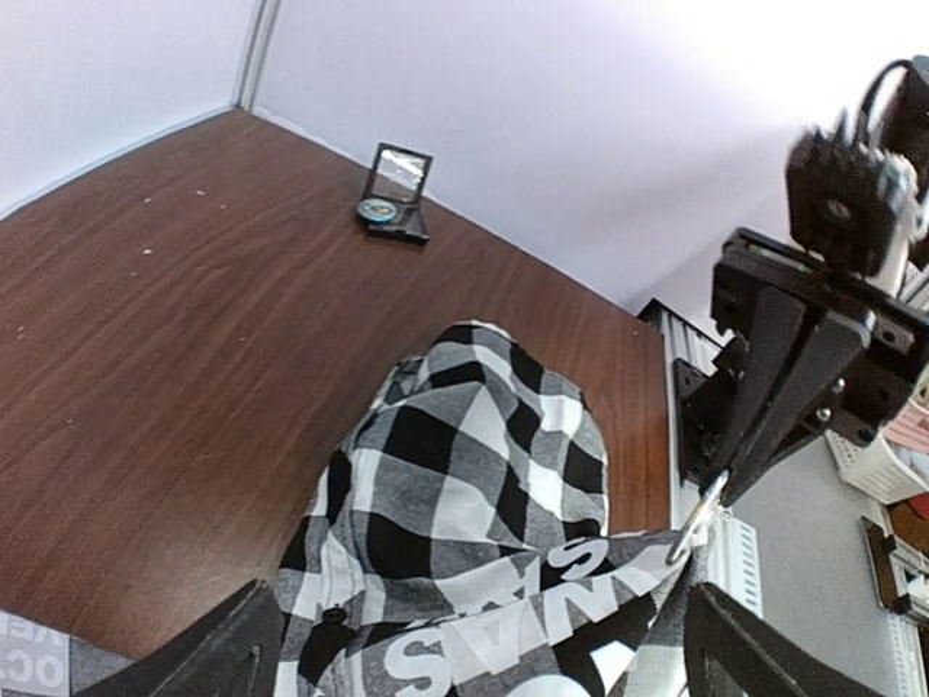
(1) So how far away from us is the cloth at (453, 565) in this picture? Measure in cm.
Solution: 25.3 centimeters.
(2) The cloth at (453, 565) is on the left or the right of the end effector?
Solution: Left.
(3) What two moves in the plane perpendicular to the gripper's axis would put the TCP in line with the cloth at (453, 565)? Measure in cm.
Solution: Left by 1.5 centimeters, down by 11.8 centimeters.
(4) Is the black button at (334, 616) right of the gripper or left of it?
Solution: Left.
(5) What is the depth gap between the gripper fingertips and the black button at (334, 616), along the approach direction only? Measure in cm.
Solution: 8.1 centimeters.
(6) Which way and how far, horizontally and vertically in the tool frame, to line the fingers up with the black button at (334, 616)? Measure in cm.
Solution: Left by 7.3 centimeters, down by 11.7 centimeters.
